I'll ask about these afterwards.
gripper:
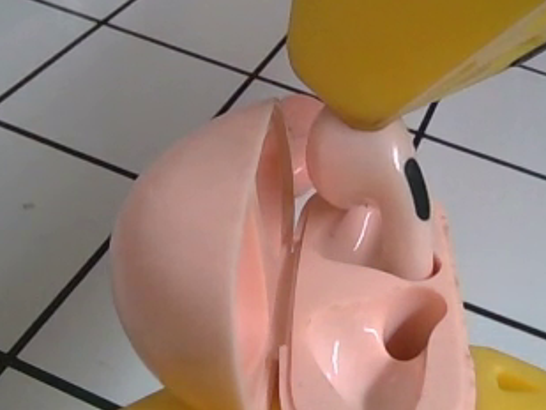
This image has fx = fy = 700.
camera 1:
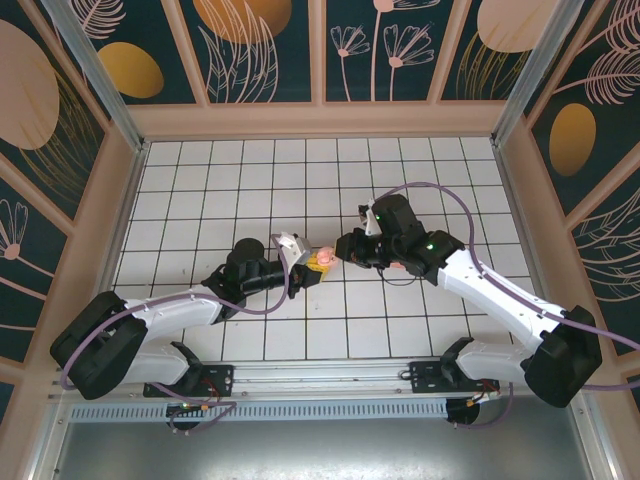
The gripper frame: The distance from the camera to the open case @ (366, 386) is 3.0 inches.
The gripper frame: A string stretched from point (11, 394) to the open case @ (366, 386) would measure 8.4 inches.
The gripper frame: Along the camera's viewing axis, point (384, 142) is 3.3 inches out.
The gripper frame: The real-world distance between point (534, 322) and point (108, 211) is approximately 7.5 inches.
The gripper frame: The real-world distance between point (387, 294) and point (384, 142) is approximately 0.7 inches.
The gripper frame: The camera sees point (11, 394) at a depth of 10.2 inches.
